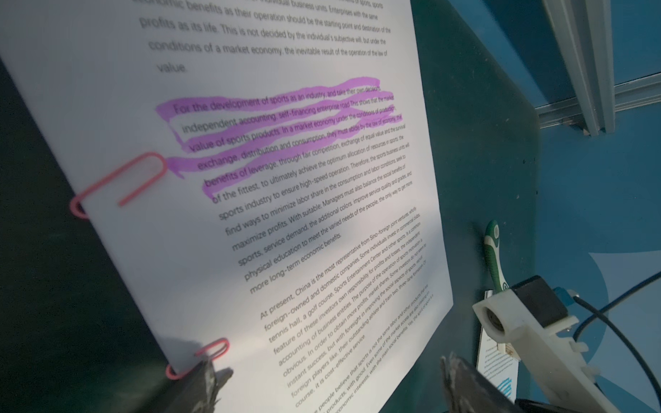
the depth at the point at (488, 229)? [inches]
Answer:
11.4 inches
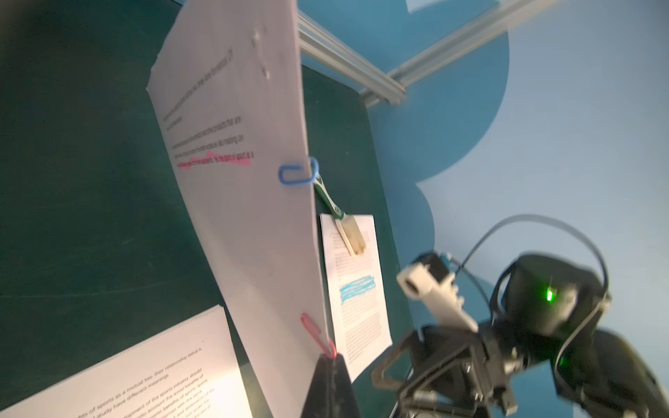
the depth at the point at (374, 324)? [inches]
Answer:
20.6 inches
